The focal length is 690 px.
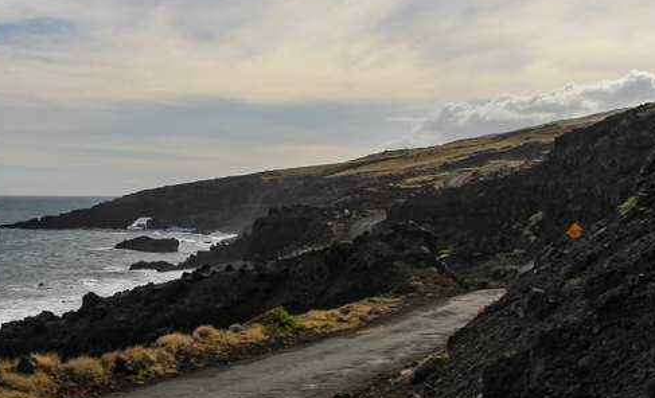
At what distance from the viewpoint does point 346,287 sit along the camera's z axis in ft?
98.0

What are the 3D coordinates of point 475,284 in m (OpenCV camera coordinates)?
(6.95, 4.18, 34.74)

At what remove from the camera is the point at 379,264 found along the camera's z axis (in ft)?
102

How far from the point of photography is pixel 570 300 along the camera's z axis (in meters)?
10.1

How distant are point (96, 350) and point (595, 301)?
20.5 meters

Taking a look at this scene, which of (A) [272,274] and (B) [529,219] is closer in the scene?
(A) [272,274]

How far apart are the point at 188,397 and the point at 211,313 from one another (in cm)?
1392

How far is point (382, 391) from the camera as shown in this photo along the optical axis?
41.3ft

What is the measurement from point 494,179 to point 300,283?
970 inches

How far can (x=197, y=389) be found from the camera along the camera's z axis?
1425 cm

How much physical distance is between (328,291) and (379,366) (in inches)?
532

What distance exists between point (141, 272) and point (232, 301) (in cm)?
3516

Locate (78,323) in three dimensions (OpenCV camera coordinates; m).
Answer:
(-10.13, 5.08, 26.77)

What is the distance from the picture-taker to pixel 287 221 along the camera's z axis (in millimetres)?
60014

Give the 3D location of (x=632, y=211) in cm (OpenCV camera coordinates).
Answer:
(474, 24, 1192)

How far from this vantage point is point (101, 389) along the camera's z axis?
14.0 metres

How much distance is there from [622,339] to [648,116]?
39.1 m

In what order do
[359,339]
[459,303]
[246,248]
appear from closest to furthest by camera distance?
[359,339] → [459,303] → [246,248]

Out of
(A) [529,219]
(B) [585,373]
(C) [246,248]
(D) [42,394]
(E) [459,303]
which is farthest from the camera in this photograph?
(C) [246,248]

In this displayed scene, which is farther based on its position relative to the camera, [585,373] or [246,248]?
[246,248]

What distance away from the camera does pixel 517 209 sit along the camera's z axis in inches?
1801

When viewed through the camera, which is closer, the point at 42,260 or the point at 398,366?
the point at 398,366

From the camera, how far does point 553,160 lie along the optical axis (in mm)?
46404
